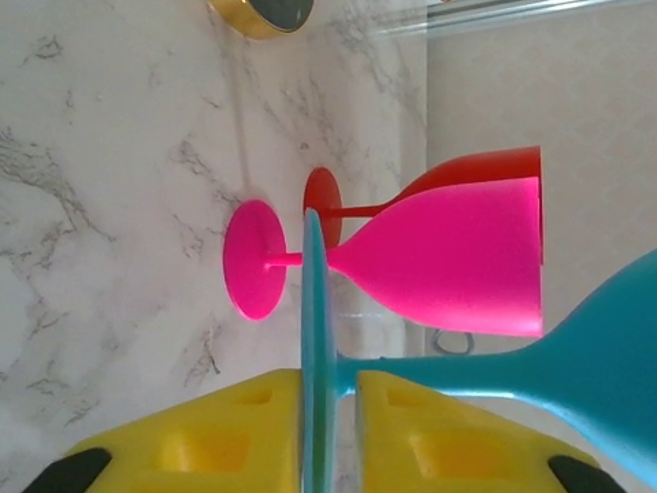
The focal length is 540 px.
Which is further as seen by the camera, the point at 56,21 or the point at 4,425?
the point at 56,21

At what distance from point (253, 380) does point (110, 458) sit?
2.6 centimetres

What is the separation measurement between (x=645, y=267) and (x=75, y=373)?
19.6cm

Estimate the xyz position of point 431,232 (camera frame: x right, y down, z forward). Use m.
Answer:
(0.051, -0.007, 0.264)

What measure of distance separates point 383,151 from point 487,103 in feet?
1.056

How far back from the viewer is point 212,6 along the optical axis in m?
0.297

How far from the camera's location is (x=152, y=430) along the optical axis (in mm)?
70

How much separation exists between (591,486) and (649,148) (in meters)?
0.815

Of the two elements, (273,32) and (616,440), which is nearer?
(616,440)

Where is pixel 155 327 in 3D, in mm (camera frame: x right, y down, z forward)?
(-81, 38, 250)

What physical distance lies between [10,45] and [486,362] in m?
0.187

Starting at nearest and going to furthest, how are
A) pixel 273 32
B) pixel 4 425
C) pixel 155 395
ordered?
pixel 4 425, pixel 155 395, pixel 273 32

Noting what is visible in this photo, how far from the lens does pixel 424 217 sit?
0.885 feet

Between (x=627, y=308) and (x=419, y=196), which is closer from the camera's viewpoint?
(x=627, y=308)

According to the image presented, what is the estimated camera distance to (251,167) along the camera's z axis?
0.333m

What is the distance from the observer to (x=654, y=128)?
740mm

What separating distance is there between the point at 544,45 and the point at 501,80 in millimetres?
80

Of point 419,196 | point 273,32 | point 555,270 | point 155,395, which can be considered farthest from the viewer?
point 555,270

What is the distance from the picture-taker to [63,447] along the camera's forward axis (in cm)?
20.3

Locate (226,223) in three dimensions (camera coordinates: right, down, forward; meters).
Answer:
(-0.059, -0.013, 0.308)

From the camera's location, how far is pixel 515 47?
83.3cm

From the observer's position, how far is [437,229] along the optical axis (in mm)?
263

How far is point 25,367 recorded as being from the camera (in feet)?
0.618
